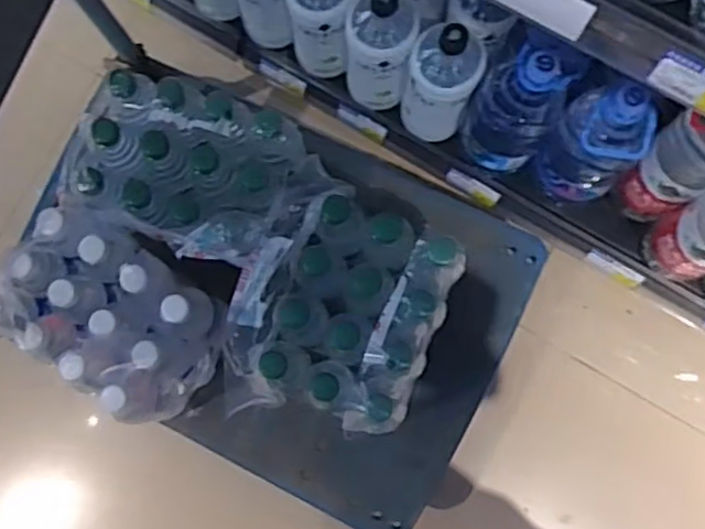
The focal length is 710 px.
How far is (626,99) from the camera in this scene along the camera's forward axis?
0.762 meters

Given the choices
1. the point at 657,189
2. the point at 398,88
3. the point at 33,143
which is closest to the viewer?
the point at 657,189

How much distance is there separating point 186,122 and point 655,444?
0.885m

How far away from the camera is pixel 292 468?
0.986 m

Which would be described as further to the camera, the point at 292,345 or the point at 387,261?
the point at 292,345

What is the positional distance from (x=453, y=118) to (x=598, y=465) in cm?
61.0

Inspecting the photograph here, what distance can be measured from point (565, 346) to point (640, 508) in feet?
0.958

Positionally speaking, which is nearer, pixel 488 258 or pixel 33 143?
pixel 488 258

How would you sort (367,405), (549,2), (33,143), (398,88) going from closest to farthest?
(549,2), (367,405), (398,88), (33,143)

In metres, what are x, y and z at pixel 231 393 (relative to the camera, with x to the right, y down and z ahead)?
(-0.144, 0.154, 0.823)

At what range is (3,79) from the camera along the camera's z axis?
0.708 meters

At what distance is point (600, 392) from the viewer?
3.828ft

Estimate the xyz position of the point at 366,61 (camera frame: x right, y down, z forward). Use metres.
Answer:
(0.013, -0.240, 0.884)

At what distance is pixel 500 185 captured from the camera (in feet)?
3.295

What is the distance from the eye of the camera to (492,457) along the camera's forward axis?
1.112m

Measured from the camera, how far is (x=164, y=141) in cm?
83.1

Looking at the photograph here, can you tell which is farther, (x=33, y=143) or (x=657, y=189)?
(x=33, y=143)

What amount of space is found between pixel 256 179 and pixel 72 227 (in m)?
0.222

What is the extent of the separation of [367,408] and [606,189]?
0.423m

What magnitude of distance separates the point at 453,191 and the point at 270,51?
1.053ft

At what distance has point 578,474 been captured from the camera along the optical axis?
115.1 cm

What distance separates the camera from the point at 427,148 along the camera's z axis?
3.328 ft

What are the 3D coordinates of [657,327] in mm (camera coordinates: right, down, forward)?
(474, 104, 1168)
